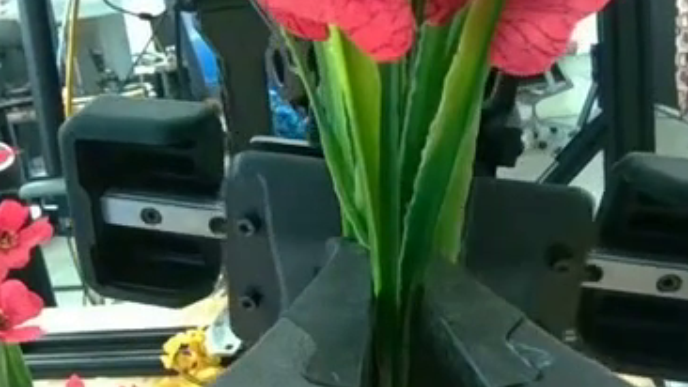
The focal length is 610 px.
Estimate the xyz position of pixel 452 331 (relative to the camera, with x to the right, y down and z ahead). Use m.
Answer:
(0.013, 0.016, 0.073)

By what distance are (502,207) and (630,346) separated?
62 mm

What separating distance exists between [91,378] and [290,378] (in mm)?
686

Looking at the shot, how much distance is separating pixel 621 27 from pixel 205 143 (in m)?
0.44

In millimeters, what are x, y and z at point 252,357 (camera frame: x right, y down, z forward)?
(-10, 18, 66)

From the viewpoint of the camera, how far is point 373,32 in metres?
0.09

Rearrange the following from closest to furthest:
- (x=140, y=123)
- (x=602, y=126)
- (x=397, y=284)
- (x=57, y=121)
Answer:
(x=397, y=284) < (x=140, y=123) < (x=602, y=126) < (x=57, y=121)

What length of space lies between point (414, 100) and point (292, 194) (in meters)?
0.06

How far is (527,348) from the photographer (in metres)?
0.07

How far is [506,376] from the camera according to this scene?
0.205 ft

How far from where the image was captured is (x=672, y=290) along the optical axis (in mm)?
164

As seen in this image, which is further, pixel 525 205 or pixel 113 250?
pixel 113 250

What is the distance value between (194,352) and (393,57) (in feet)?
1.86

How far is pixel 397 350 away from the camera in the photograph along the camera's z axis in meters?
0.10

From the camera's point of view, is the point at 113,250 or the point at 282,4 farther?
the point at 113,250

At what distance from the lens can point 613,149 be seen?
525 millimetres

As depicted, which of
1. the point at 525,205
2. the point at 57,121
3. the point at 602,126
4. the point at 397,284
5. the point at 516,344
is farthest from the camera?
the point at 57,121

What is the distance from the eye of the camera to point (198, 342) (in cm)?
60.7

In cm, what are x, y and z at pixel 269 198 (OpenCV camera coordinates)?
(-1.8, 0.1, 14.5)

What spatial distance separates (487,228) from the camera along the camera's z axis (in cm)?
14.0

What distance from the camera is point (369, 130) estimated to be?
93 mm

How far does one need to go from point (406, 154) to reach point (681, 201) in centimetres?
9.8

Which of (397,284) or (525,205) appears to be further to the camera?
(525,205)
